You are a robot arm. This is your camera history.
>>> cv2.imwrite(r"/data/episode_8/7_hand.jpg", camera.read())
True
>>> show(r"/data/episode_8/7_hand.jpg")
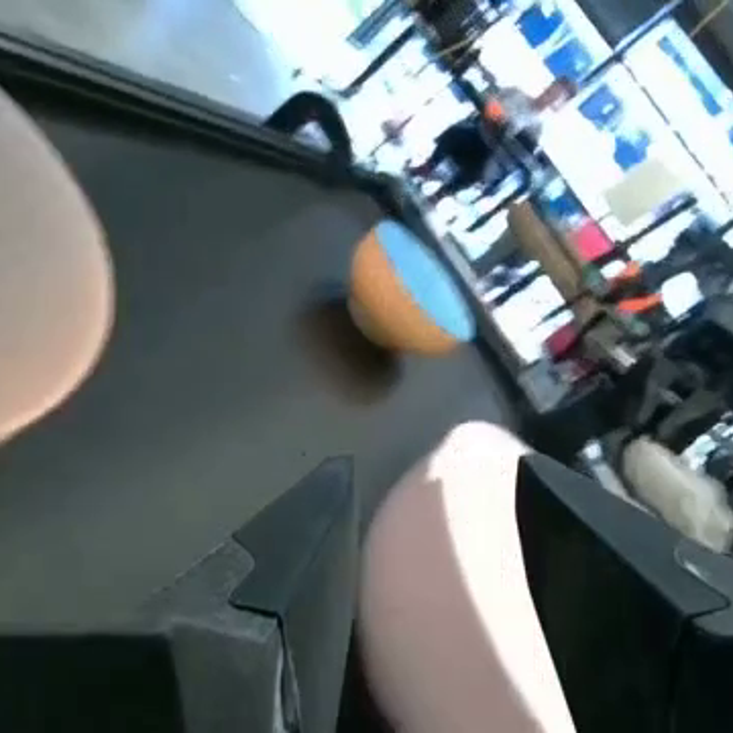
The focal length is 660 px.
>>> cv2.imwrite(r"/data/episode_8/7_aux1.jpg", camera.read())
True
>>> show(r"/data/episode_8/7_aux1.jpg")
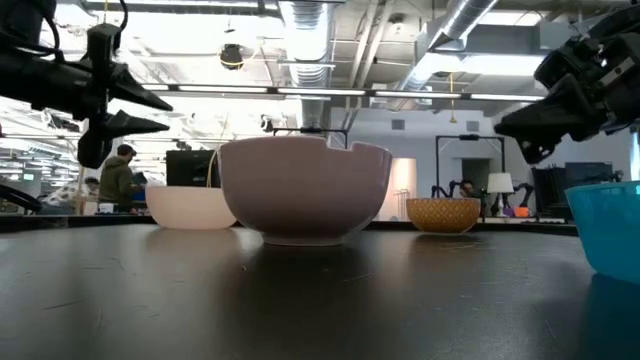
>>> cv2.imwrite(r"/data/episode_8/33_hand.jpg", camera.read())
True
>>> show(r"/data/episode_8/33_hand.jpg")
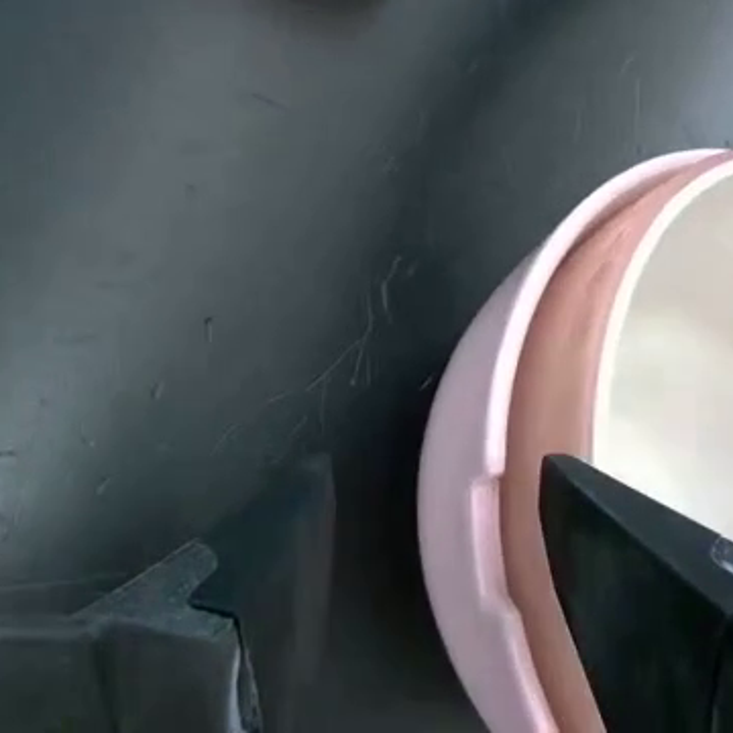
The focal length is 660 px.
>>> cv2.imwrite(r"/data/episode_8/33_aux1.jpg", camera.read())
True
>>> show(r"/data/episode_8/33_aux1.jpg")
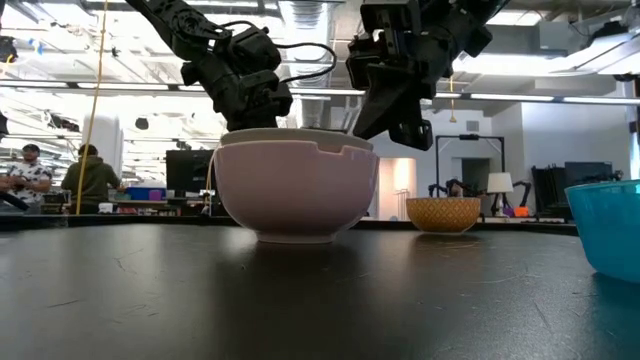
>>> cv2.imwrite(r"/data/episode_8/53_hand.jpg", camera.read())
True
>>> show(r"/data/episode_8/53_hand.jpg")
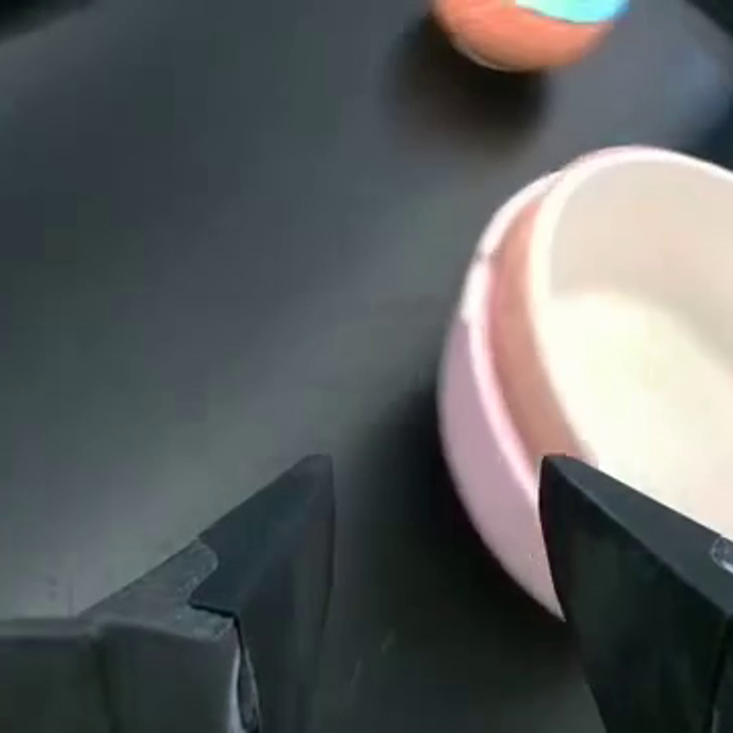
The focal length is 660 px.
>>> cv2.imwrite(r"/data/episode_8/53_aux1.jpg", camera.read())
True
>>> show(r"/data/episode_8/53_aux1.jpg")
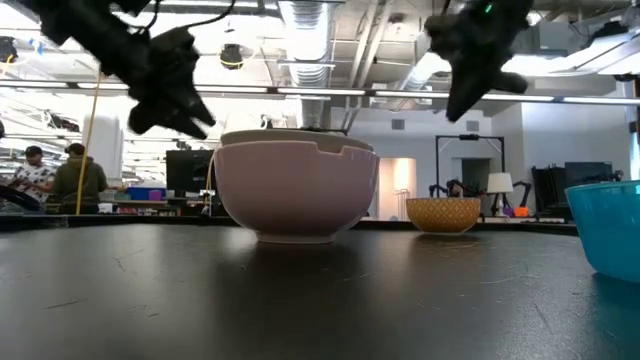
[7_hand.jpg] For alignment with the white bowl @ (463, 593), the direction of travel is right.
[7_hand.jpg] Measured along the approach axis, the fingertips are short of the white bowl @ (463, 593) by 9 centimetres.
